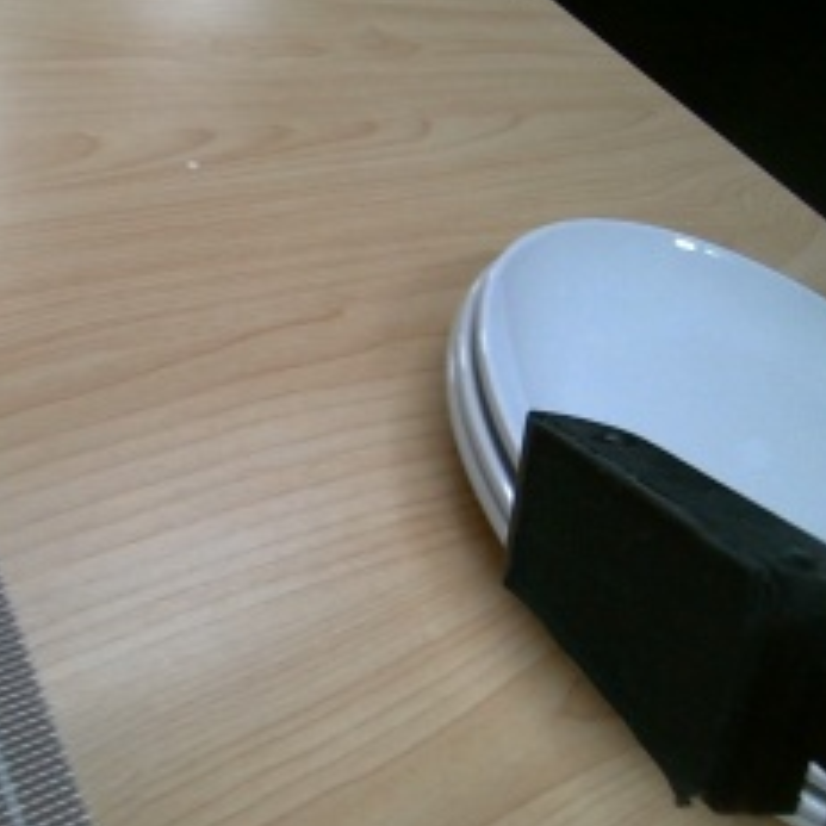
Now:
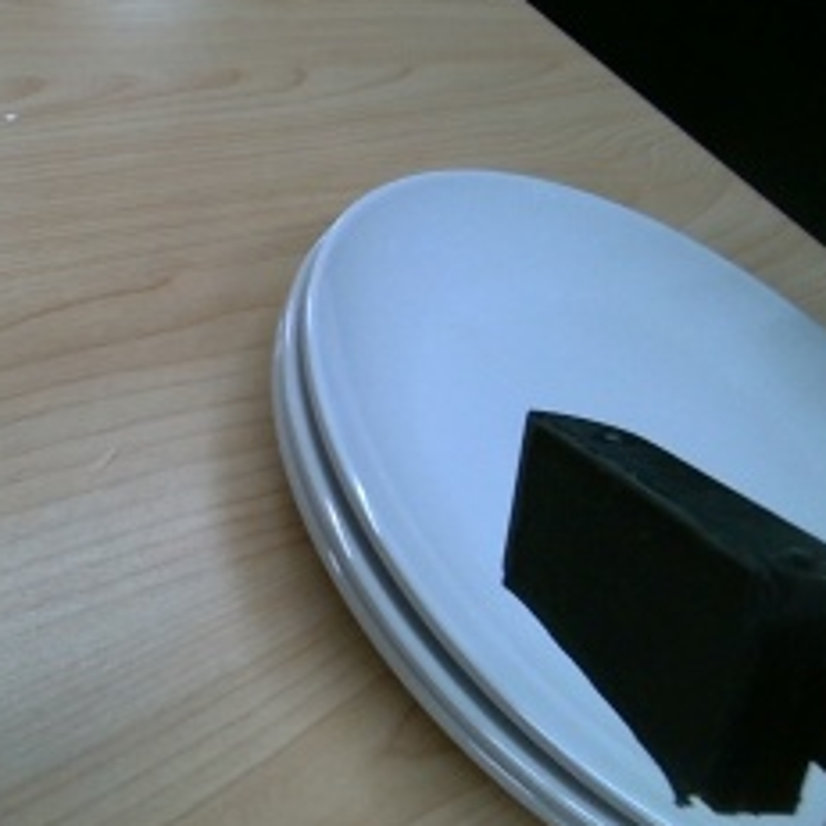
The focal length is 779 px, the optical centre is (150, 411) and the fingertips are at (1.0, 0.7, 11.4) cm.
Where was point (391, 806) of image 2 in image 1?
[569, 757]
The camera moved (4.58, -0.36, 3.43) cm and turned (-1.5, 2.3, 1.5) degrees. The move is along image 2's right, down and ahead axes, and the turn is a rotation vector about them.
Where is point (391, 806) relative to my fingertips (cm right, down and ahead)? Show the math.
Same point in image 1: (569, 757)
Lens distortion: small
With the camera's turn undone = (569, 757) rotated by (1.5, -2.3, -1.5) degrees = (534, 716)
Shift in x = 534 - 391 = 143 px
Pixels from centre = 534 - 150 = 384 px
Depth = (focal length * move right - pixels from centre * move ahead) / shift = (779 * 4.58 - 384 * 3.43) / 143 = (3567.82 - 1317.12) / 143 = 2250.7 / 143 = 15.7 cm
Right of the camera = (x - centre x) * depth / focal length = (391 - 150) * 15.7 / 779 = 4.9 cm
Down from the camera = (y - centre y) * depth / focal length = (806 - 411) * 15.7 / 779 = 8.0 cm
From the fingertips = (right, down, depth) - fingertips = (4.9, 8.0, 15.7) - (1.0, 0.7, 11.4) = (3.9, 7.3, 4.3) cm
Between the fingers? no
